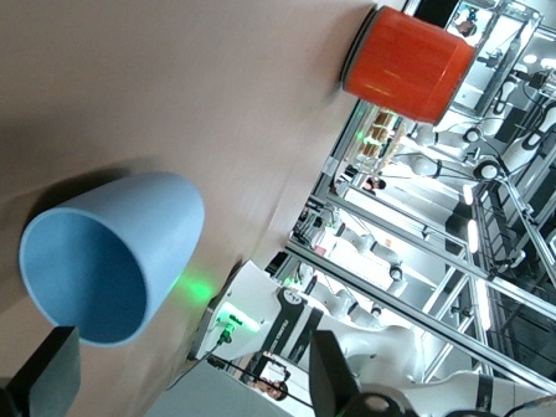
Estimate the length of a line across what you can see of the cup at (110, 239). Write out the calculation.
True span ≈ 10.4 cm
Edges: (55, 324), (155, 173)
Span in the image = sqrt((155 - 55)^2 + (324 - 173)^2) = 181 px
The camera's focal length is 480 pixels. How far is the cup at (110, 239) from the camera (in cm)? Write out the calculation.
Distance = focal length * true span / span in the image = 480 * 10.4 / 181 = 27.6 cm
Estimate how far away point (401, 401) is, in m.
0.689
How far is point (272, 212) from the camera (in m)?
0.998
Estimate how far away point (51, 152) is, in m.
0.232
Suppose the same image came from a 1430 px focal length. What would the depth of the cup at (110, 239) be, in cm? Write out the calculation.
Distance = focal length * true span / span in the image = 1430 * 10.4 / 181 = 82.2 cm
